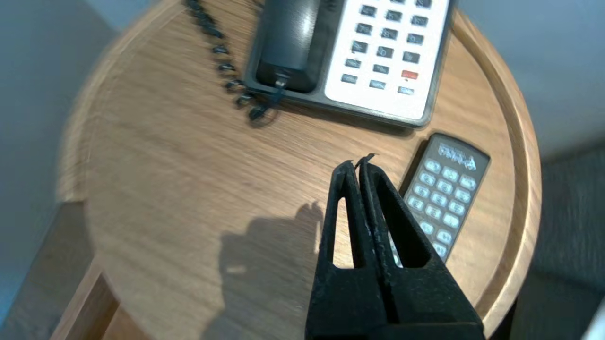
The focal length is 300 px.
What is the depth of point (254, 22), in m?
0.29
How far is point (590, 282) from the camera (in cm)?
44.6
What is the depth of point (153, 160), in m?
0.26
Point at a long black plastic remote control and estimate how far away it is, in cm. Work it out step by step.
Pixel: (452, 166)
Edges: (410, 182), (469, 208)
Span in pixels = sqrt((469 - 410)**2 + (208 - 182)**2) = 64 px
Actual span ~ 4.7 cm
Depth = focal length * actual span / span in pixels = 300 * 4.7 / 64 = 22.0 cm
